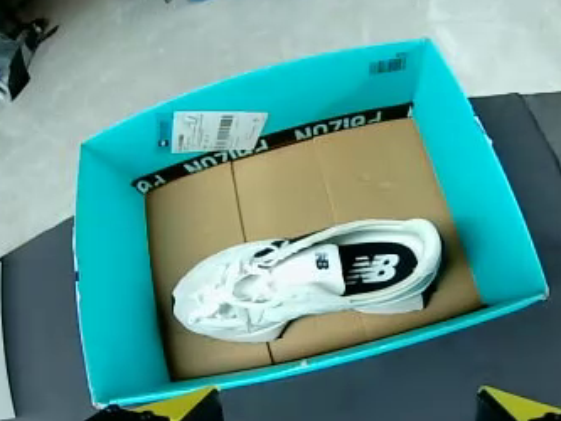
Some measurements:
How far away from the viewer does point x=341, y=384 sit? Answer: 35.7 cm
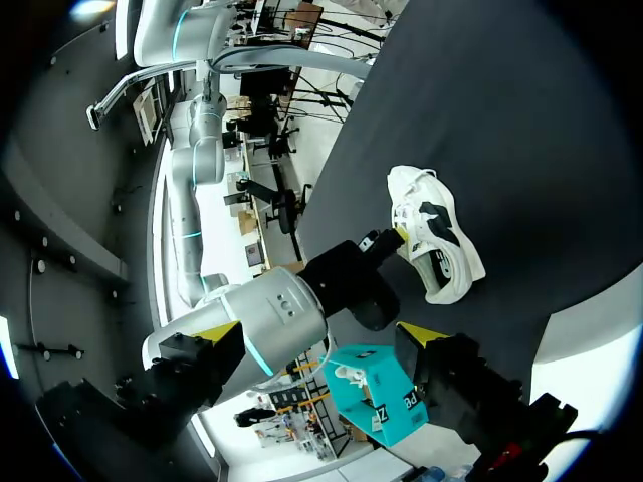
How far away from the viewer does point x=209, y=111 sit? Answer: 56.9 cm
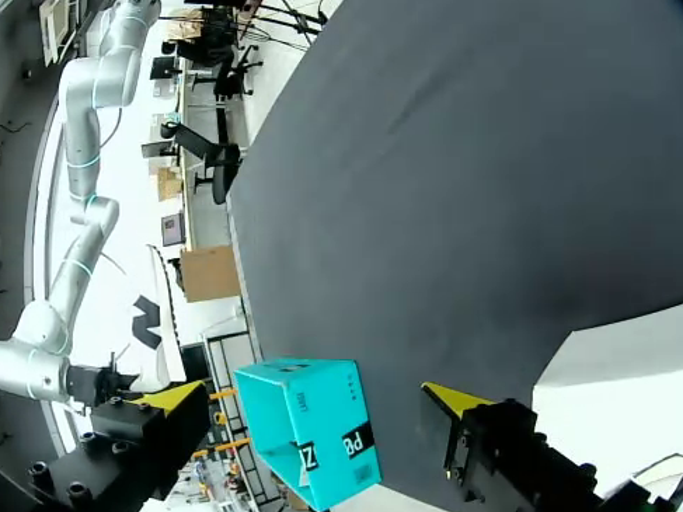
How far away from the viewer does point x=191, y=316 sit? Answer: 290.1 cm
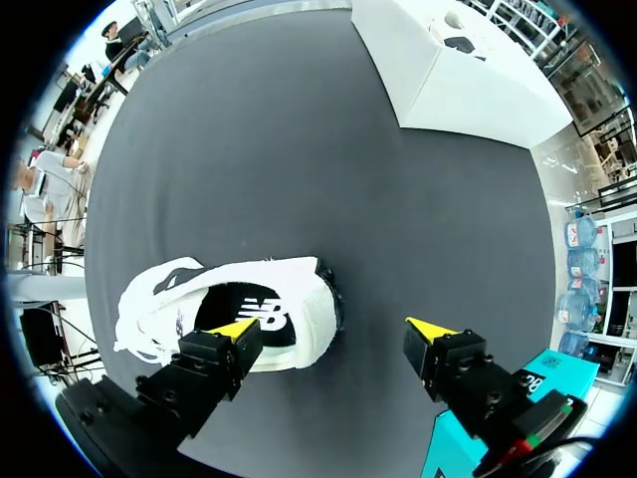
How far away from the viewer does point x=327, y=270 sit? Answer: 21.2 cm
